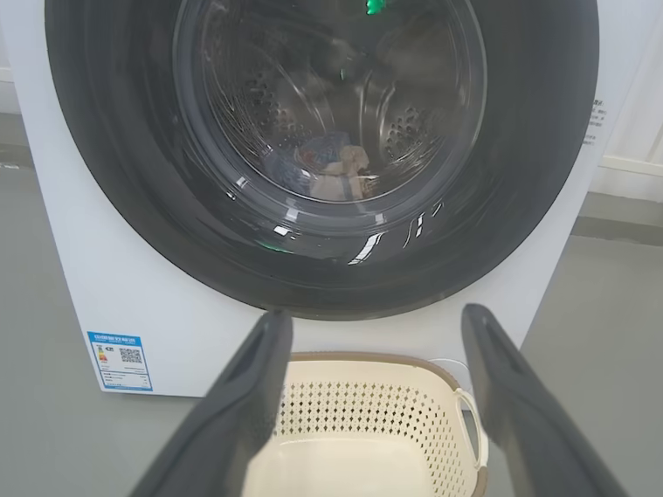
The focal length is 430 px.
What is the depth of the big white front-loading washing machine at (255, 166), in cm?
43.6
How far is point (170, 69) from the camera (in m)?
0.382
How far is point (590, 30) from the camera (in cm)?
34.5
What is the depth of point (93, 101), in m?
0.342
